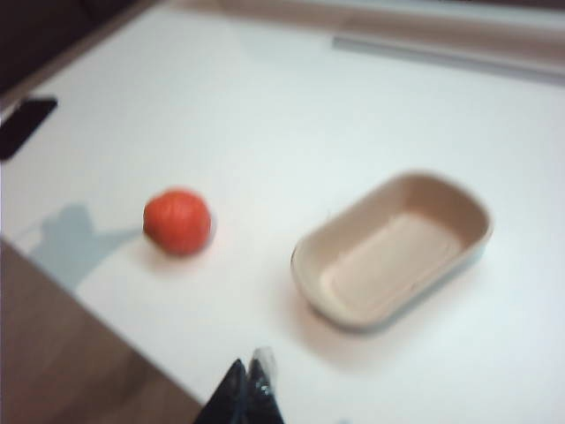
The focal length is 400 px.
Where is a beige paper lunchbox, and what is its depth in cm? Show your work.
Pixel: (418, 225)
Endpoints: (311, 304), (463, 190)
Size in pixels = √((463 − 311)² + (304 − 190)²) = 190 px
True size ≈ 18.7 cm
Distance from the camera = focal length × true size ÷ size in pixels = 400 × 18.7 ÷ 190 = 39.4 cm
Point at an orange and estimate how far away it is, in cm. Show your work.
Pixel: (177, 220)
Endpoints: (144, 222), (210, 222)
Size in pixels = 210 − 144 = 66 px
True size ≈ 7.0 cm
Distance from the camera = focal length × true size ÷ size in pixels = 400 × 7.0 ÷ 66 = 42.4 cm
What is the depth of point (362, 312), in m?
0.383
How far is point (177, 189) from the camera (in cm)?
45.2
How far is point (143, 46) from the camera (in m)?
0.833
